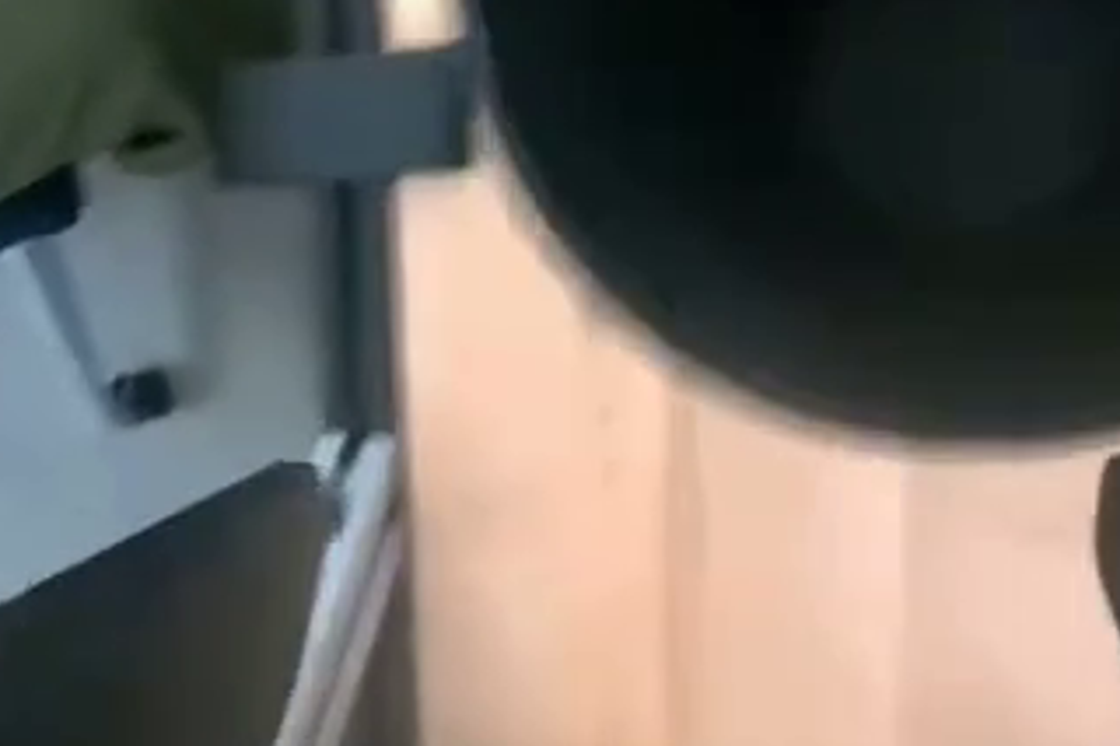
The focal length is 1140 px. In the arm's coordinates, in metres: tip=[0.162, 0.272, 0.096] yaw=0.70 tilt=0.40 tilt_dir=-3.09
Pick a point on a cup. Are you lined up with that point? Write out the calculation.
Cup: pixel (1041, 26)
Going straight down, the gripper lands at: (859, 344)
Offset right in the picture ≈ 0.030 m
Offset up in the picture ≈ 0.057 m
Picture right, in the arm's axes = (cos(yaw), sin(yaw)) = (cos(0.70), sin(0.70)) = (0.765, 0.644)
Picture up, in the arm's axes = (-sin(yaw), cos(yaw)) = (-0.644, 0.765)
Move = offset right × picture right + offset up × picture up = 0.030 × (0.765, 0.644) + 0.057 × (-0.644, 0.765) = (-0.014, 0.063) m
Target = tip + move = (0.162, 0.272) + (-0.014, 0.063) = (0.148, 0.335) m
Distance to move = √((-0.014)² + 0.063²) = 0.065 m
Lined up (within 0.02 m)? 0.065 ≥ 0.02, so no
